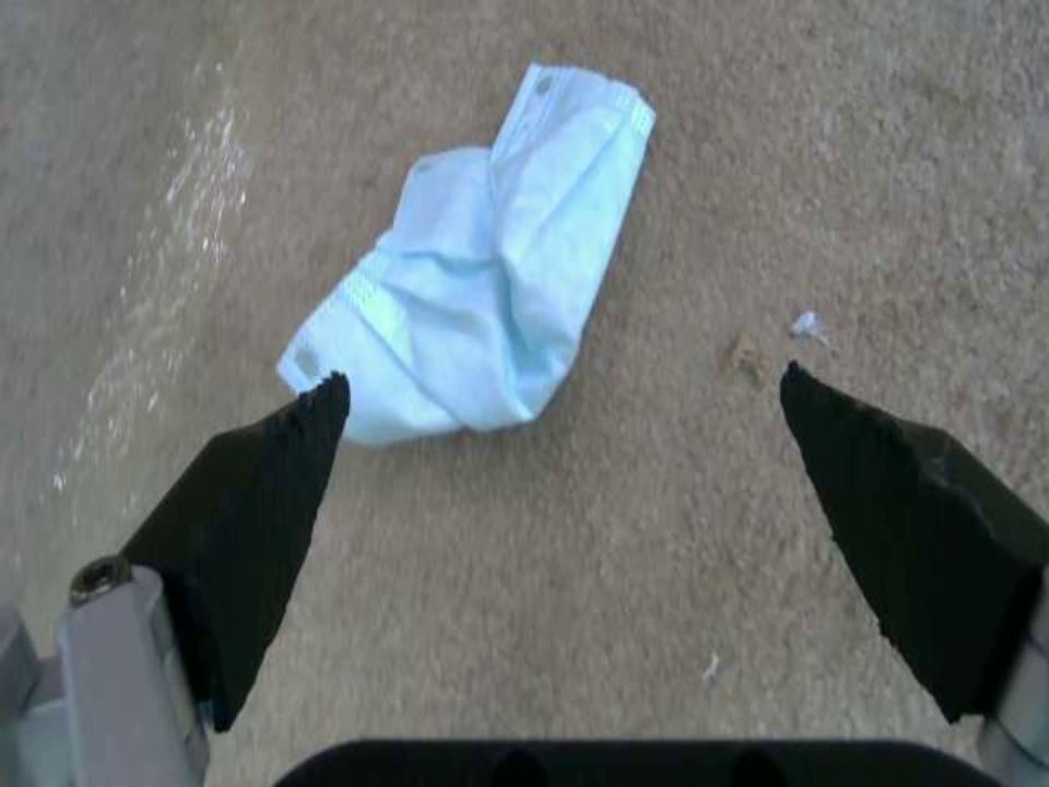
is the mask at (480, 317) over 0.05 m wide
Answer yes or no.
Answer:
yes
